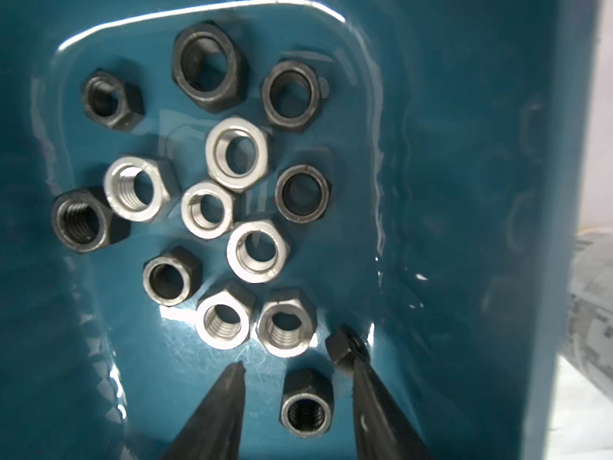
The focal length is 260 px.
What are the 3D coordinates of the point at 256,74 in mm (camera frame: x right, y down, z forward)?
(-19, -54, 97)

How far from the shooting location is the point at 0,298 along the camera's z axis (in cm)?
9.2

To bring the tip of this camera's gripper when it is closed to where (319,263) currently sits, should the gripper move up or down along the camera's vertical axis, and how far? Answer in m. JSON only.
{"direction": "up", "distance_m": 0.037}

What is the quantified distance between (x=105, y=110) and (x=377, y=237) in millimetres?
117

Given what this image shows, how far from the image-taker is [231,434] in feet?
0.255

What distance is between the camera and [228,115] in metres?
0.100

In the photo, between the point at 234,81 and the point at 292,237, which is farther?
the point at 292,237

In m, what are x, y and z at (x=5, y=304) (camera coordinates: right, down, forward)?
(-0.112, 0.026, 0.094)

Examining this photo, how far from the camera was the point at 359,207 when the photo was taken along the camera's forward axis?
0.105 metres

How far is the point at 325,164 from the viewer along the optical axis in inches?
4.03

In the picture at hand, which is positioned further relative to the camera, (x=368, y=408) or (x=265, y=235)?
(x=265, y=235)

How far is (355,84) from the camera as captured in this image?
9.6 cm

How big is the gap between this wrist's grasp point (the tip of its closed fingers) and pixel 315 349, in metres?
0.024

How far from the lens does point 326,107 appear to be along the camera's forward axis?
0.322 feet

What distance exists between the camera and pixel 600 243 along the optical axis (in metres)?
0.090

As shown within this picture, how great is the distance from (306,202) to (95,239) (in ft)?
0.281

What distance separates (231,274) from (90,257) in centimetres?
6.4

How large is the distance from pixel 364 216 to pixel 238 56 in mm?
71

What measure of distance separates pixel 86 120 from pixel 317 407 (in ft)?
0.490

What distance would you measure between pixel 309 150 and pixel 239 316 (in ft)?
0.241

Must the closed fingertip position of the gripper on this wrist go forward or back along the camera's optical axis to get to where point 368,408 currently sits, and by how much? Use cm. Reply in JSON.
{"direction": "back", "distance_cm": 1.9}

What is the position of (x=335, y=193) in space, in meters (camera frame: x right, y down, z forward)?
(0.011, -0.014, 0.105)

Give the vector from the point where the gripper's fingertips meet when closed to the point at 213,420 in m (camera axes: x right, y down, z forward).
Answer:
(-0.023, -0.005, -0.029)

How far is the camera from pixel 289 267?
0.366 ft
